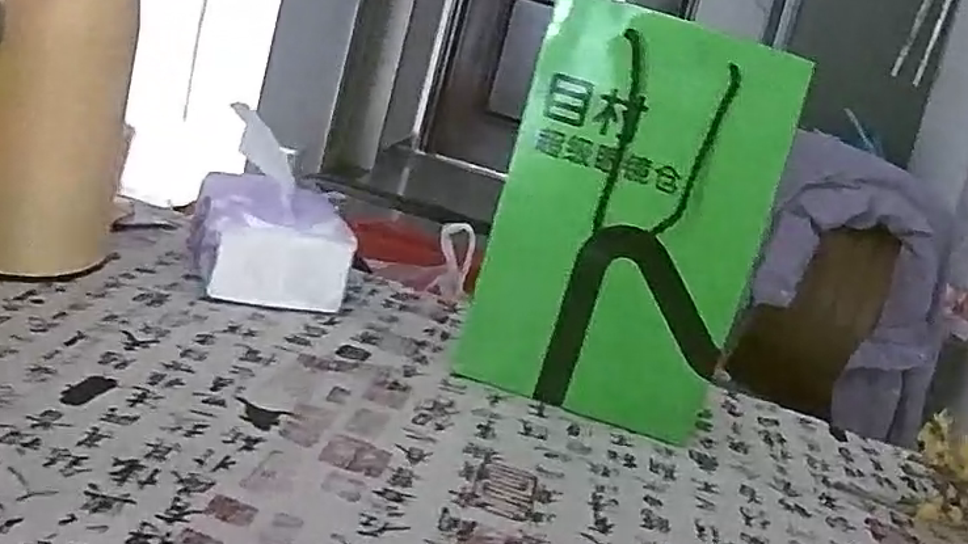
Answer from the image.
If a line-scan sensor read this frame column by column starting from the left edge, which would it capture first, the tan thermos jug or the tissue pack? the tan thermos jug
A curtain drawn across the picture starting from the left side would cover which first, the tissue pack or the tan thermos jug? the tan thermos jug
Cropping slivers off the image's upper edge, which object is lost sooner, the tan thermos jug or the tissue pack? the tan thermos jug
